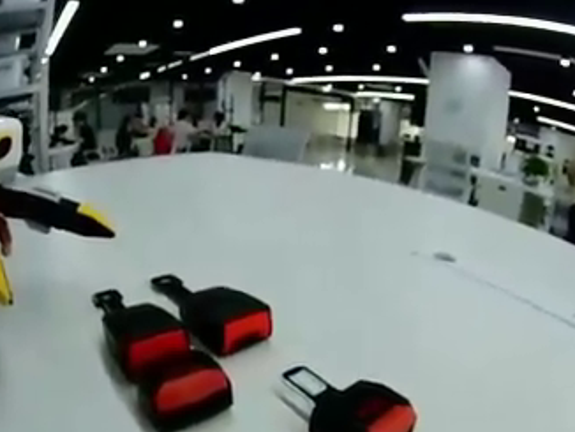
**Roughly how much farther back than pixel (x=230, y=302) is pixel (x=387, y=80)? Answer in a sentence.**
The depth offset of pixel (x=387, y=80) relative to pixel (x=230, y=302) is 584 cm.

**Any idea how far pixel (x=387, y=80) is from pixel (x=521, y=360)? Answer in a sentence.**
In the real scene, pixel (x=387, y=80) and pixel (x=521, y=360) are separated by 656 cm, point to point.

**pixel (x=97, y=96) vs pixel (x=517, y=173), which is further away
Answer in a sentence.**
Comparing how far pixel (x=97, y=96) and pixel (x=517, y=173) are from the camera, the farther is pixel (x=97, y=96).

